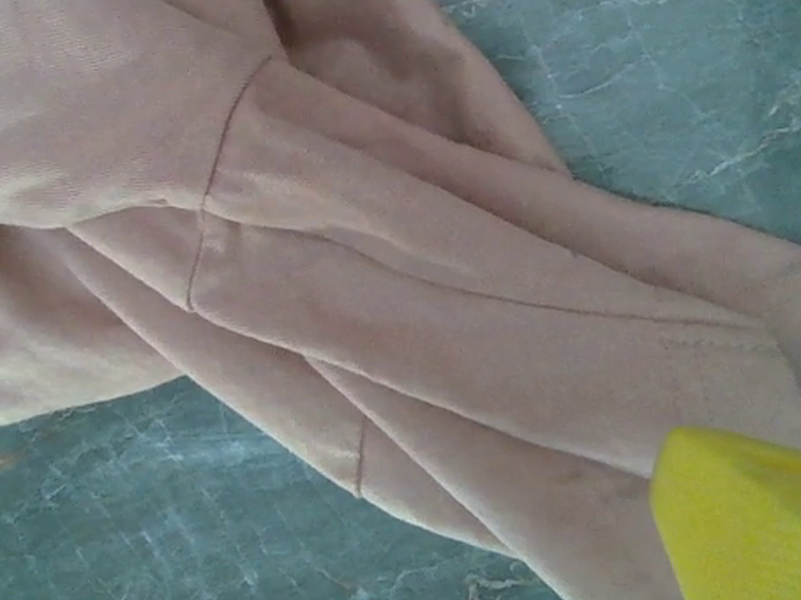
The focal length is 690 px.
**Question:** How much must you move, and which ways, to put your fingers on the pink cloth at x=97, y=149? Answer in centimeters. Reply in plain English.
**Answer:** 4.5 cm left, 1.9 cm up and 6.6 cm forward, relative to the hand.

